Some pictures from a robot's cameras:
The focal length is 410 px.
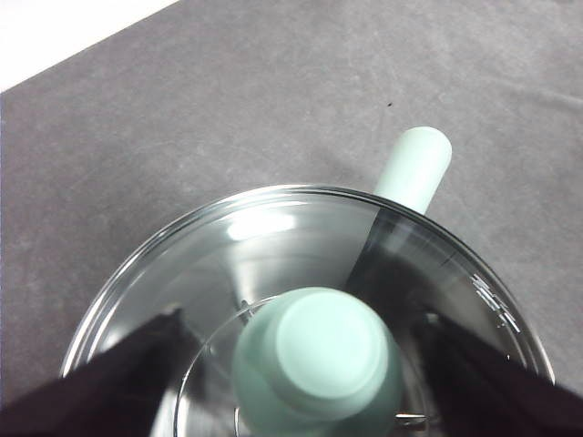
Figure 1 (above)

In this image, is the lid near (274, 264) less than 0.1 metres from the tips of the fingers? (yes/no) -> Yes
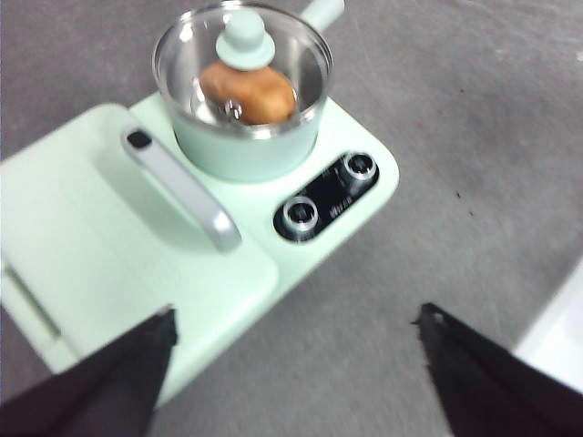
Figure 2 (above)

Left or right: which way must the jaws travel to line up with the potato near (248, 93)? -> Left
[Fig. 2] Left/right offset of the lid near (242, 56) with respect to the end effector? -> 0.048 metres to the left
